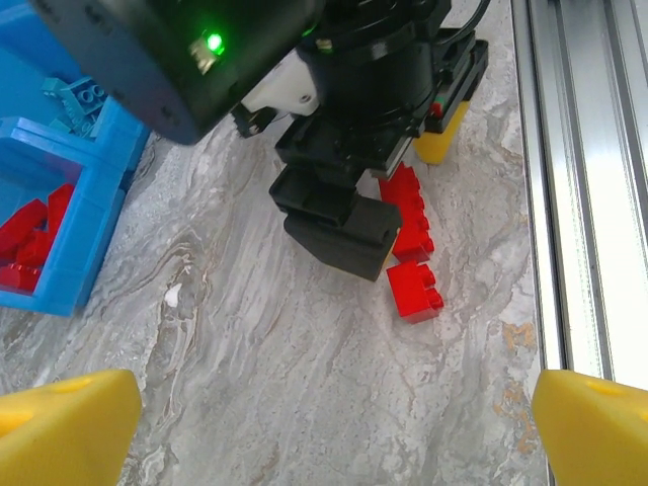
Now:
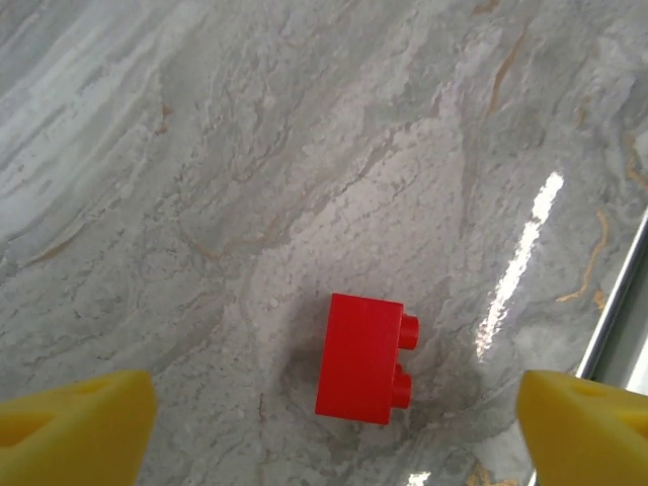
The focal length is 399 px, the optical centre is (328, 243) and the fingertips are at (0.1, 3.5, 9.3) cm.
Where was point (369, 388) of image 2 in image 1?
[416, 296]
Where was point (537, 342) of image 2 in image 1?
[503, 253]
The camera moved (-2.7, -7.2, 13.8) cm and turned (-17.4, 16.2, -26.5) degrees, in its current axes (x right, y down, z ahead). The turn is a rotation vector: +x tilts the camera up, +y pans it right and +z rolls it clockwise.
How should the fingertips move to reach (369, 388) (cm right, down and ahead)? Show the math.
Same point in image 1: (416, 296)
Lens distortion: small
Without the rotation = (416, 296) rotated by (17.4, -16.2, 26.5) degrees = (300, 185)
Disparity in y = 185 - 388 = -203 px
Pixels from centre = 185 - 243 = -58 px
Depth = (focal length * move down - pixels from centre * move ahead) / disparity = (399 * (-7.2) - (-58) * 13.8) / (-203) = (-2872.8 - (-800.4)) / (-203) = -2072.4 / (-203) = 10.2 cm
Right of the camera = (x - centre x) * depth / focal length = (369 - 328) * 10.2 / 399 = 1.0 cm
Down from the camera = (y - centre y) * depth / focal length = (388 - 243) * 10.2 / 399 = 3.7 cm
From the fingertips = (right, down, depth) - fingertips = (1.0, 3.7, 10.2) - (0.1, 3.5, 9.3) = (0.9, 0.2, 0.9) cm
Between the fingers? maybe
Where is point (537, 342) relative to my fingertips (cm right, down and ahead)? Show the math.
Same point in image 1: (503, 253)
Lens distortion: small
Without the rotation = (503, 253) rotated by (17.4, -16.2, 26.5) degrees = (391, 185)
Disparity in y = 185 - 342 = -157 px
Pixels from centre = 185 - 243 = -58 px
Depth = (focal length * move down - pixels from centre * move ahead) / disparity = (399 * (-7.2) - (-58) * 13.8) / (-157) = (-2872.8 - (-800.4)) / (-157) = -2072.4 / (-157) = 13.2 cm
Right of the camera = (x - centre x) * depth / focal length = (537 - 328) * 13.2 / 399 = 6.9 cm
Down from the camera = (y - centre y) * depth / focal length = (342 - 243) * 13.2 / 399 = 3.3 cm
From the fingertips = (right, down, depth) - fingertips = (6.9, 3.3, 13.2) - (0.1, 3.5, 9.3) = (6.8, -0.2, 3.9) cm
Between the fingers? no
